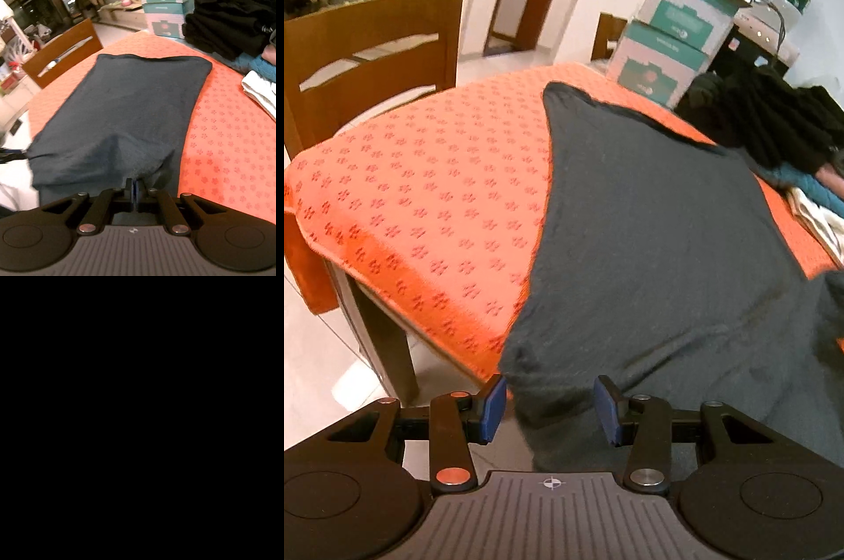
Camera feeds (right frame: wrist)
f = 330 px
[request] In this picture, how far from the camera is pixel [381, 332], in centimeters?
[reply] around 42.0cm
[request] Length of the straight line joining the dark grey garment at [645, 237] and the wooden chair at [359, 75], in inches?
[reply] around 20.6in
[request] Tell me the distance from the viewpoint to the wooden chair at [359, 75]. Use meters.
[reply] around 0.388m
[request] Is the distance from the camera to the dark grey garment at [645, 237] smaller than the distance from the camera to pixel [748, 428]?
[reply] no
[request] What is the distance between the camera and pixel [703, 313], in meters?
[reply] around 0.296m
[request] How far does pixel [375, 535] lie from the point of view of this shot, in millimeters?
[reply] around 35mm
